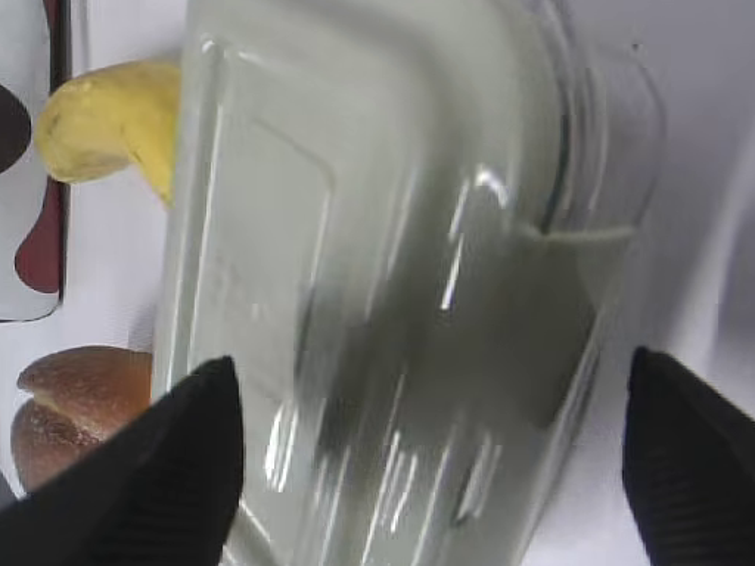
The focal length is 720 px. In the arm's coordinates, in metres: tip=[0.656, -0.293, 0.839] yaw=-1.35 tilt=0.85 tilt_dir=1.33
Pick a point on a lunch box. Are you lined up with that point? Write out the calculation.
Lunch box: pixel (378, 223)
Where the gripper would land if lowered straight down: (431, 404)
Offset right in the image: about 0.000 m
Offset up in the image: about 0.031 m
Image right, in the arm's axes = (cos(yaw), sin(yaw)) = (cos(-1.35), sin(-1.35)) = (0.219, -0.976)
Image up, in the arm's axes = (-sin(yaw), cos(yaw)) = (0.976, 0.219)
Move = offset right * image right + offset up * image up = 0.000 * (0.219, -0.976) + 0.031 * (0.976, 0.219) = (0.030, 0.007) m
New position = tip + move = (0.656, -0.293) + (0.030, 0.007) = (0.686, -0.286) m
Distance to move = sqrt(0.030^2 + 0.007^2) = 0.031 m
Lined up (within 0.02 m)? 0.031 >= 0.02, so no
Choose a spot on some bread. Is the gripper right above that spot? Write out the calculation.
Bread: pixel (72, 400)
Where the gripper would land if lowered straight down: (431, 404)
Offset right in the image: about -0.199 m
Offset up in the image: about -0.041 m
Image right, in the arm's axes = (cos(yaw), sin(yaw)) = (cos(-1.35), sin(-1.35)) = (0.219, -0.976)
Image up, in the arm's axes = (-sin(yaw), cos(yaw)) = (0.976, 0.219)
Move = offset right * image right + offset up * image up = -0.199 * (0.219, -0.976) + (-0.041) * (0.976, 0.219) = (-0.084, 0.185) m
New position = tip + move = (0.656, -0.293) + (-0.084, 0.185) = (0.572, -0.108) m
Distance to move = sqrt((-0.084)^2 + 0.185^2) = 0.203 m
Lined up (within 0.02 m)? 0.203 >= 0.02, so no
